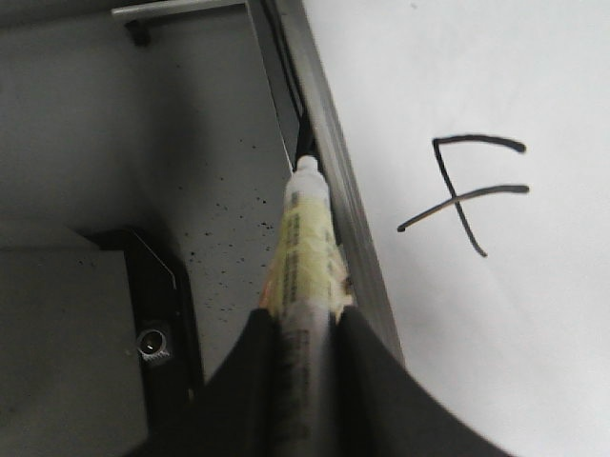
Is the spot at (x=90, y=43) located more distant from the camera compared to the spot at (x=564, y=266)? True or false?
true

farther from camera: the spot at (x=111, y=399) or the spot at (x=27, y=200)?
the spot at (x=27, y=200)

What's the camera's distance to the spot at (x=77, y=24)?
roughly 122.7 cm

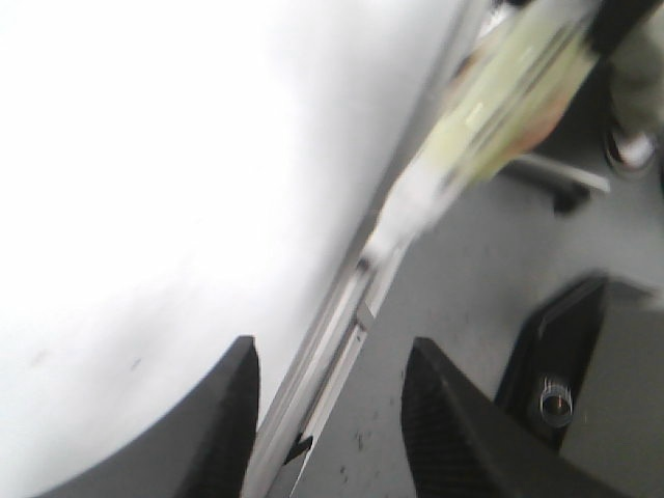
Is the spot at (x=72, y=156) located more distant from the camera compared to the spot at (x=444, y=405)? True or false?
true

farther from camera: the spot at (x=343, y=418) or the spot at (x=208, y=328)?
the spot at (x=343, y=418)

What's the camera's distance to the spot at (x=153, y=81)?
roughly 19.2 cm

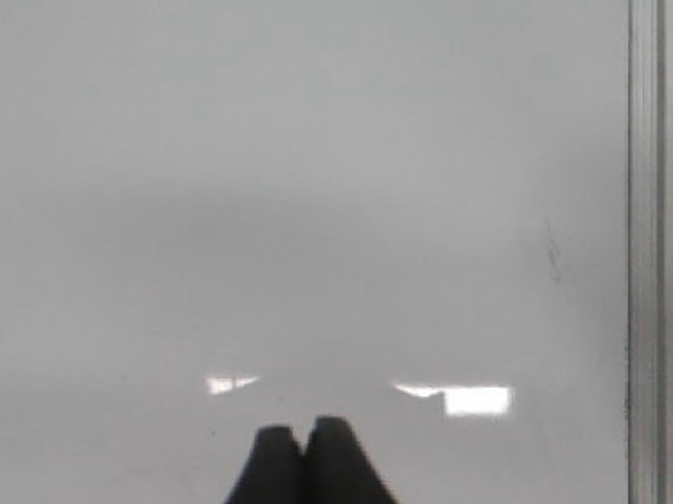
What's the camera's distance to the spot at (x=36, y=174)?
roughly 31.8 cm

